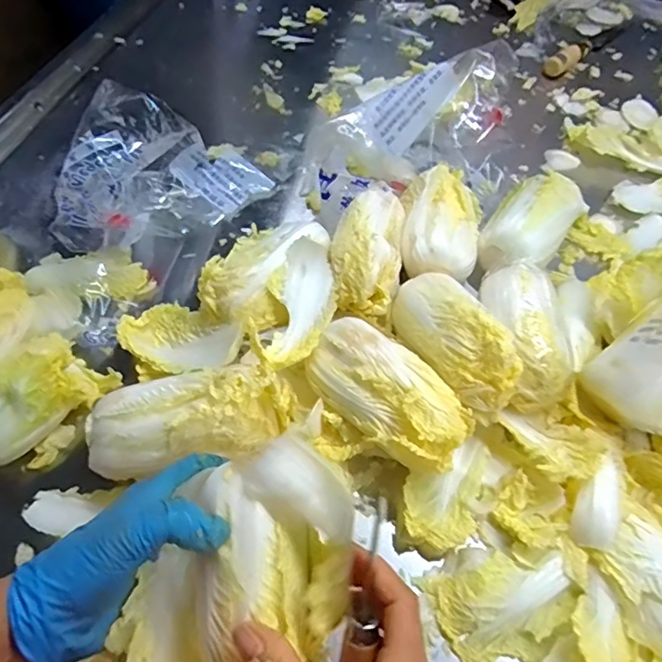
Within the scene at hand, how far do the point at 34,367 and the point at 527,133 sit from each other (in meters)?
0.606

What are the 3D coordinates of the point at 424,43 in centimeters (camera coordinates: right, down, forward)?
(13.4, -41.1, 75.9)

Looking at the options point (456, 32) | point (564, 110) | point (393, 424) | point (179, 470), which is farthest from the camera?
point (456, 32)

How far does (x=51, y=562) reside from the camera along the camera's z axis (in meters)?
0.254

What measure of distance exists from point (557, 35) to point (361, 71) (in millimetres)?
300

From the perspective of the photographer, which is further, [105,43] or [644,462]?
[105,43]

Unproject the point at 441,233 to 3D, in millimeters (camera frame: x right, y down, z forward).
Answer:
(102, -90, 490)

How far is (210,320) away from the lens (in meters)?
0.480

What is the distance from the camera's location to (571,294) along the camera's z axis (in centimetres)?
50.6

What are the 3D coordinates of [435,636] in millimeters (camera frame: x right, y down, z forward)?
(77, 223, 387)

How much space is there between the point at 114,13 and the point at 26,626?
81.9 cm

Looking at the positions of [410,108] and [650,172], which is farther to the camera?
[650,172]

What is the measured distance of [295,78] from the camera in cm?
70.9

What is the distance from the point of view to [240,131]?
0.658 meters

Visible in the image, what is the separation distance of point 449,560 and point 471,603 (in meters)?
0.036

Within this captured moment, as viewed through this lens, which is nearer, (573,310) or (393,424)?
(393,424)

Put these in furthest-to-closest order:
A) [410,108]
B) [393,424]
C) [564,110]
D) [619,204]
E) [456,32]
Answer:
[456,32], [564,110], [619,204], [410,108], [393,424]

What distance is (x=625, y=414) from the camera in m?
0.416

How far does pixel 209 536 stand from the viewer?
262 millimetres

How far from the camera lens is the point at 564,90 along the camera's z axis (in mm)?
702

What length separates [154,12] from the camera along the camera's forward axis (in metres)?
0.793

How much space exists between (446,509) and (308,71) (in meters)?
0.587

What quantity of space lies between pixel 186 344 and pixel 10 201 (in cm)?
30.2
